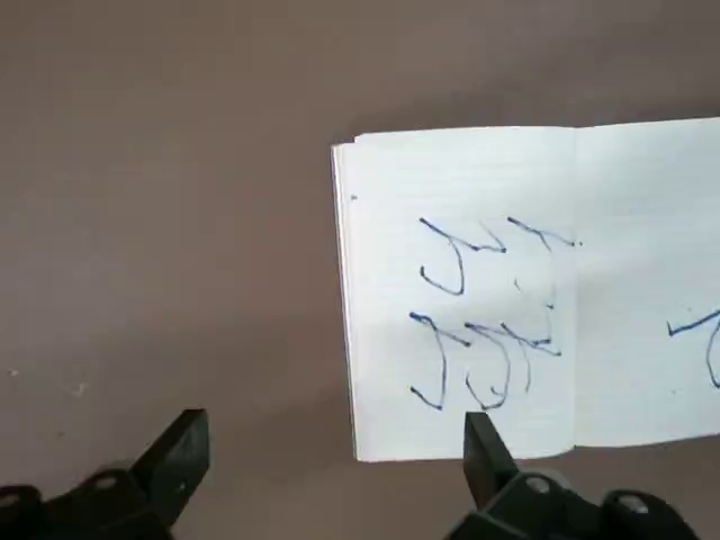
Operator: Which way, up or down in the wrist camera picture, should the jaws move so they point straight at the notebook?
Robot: Up.
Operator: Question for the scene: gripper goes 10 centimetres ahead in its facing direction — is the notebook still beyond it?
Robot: Yes.
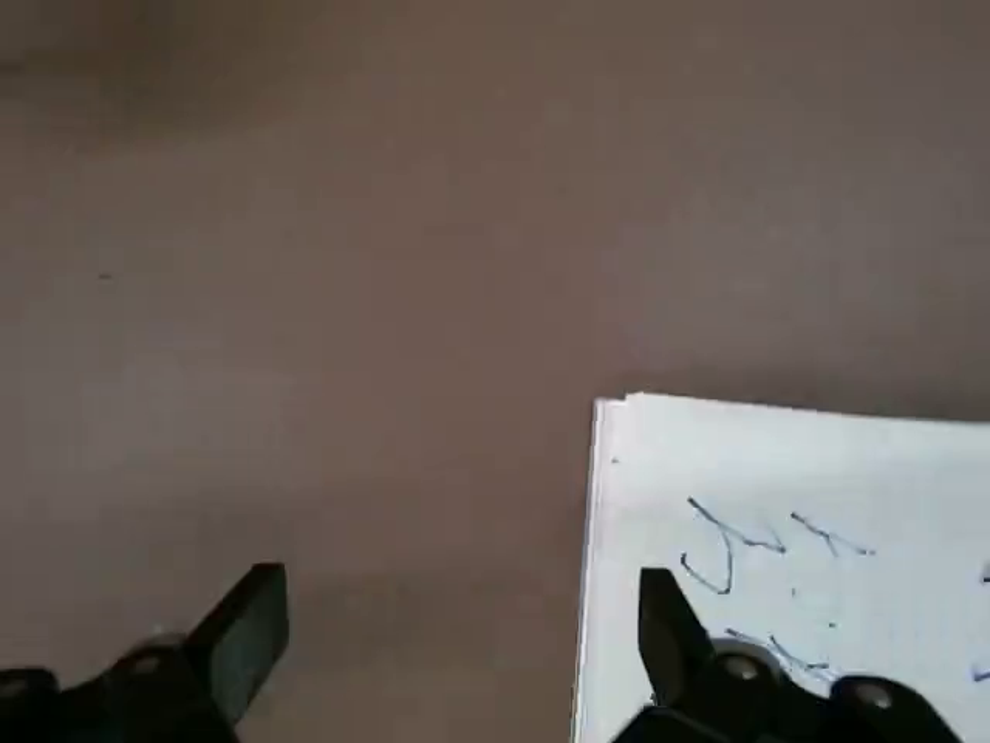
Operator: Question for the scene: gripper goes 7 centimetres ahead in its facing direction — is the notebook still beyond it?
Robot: Yes.
